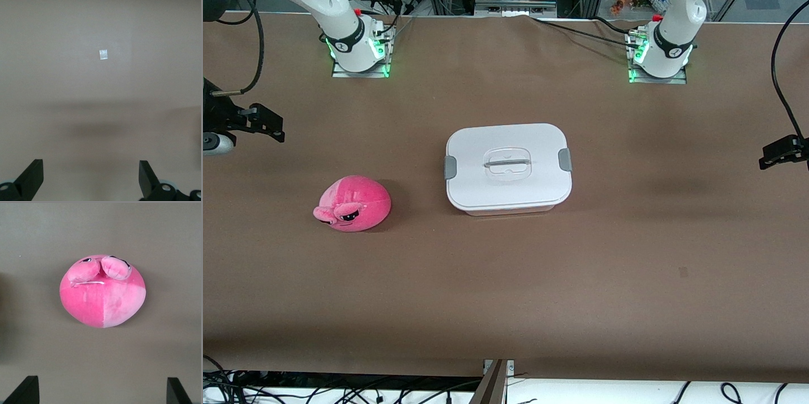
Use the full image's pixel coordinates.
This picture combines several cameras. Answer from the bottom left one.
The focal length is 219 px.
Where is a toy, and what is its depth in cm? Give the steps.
Location: (103, 292)
Opposite edges: (70, 267), (133, 314)
Apparent span = sqrt((133 - 70)**2 + (314 - 267)**2) = 79 px
Physical span ~ 15.7 cm
Distance = focal length * physical span / apparent span = 219 * 15.7 / 79 = 43.5 cm
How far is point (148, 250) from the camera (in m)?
0.530
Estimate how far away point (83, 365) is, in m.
0.597
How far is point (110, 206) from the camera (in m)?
0.511
